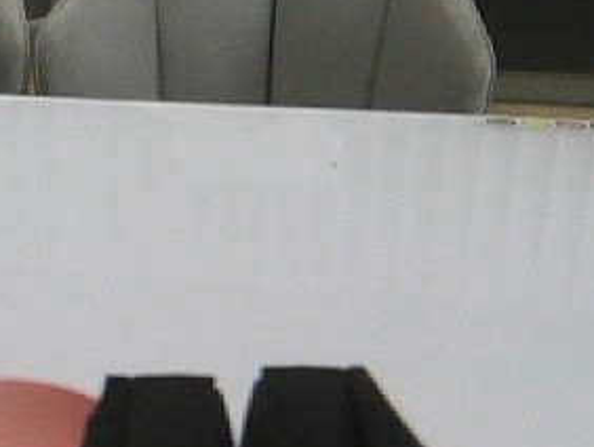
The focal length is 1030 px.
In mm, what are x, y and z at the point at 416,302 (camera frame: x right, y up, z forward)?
(65, -43, 583)

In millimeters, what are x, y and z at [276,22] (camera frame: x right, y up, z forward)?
(-22, 228, 1166)

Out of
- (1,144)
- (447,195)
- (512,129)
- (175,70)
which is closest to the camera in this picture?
(447,195)

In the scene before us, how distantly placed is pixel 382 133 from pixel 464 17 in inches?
10.71

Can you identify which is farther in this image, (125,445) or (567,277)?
(567,277)

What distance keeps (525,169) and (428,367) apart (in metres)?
0.297

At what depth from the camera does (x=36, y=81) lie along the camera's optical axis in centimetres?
107.3

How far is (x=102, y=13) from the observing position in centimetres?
109.4

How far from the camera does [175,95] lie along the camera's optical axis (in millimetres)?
1157

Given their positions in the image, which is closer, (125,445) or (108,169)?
(125,445)

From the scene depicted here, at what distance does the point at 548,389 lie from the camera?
0.514 m

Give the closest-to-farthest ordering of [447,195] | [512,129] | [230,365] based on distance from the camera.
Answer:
[230,365] → [447,195] → [512,129]

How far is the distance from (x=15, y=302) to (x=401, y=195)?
0.286 metres

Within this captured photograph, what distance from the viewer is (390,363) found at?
525mm

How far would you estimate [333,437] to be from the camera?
0.344 ft

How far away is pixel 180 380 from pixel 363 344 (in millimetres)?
434

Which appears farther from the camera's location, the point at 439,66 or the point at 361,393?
the point at 439,66

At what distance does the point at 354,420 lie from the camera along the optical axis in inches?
4.23

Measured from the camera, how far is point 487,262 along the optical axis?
0.635 m

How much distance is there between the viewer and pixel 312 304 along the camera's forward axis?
22.70 inches

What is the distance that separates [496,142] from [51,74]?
0.486 m

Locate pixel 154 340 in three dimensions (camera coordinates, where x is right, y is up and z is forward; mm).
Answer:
(-73, -60, 532)

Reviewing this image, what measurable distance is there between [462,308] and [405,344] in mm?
54
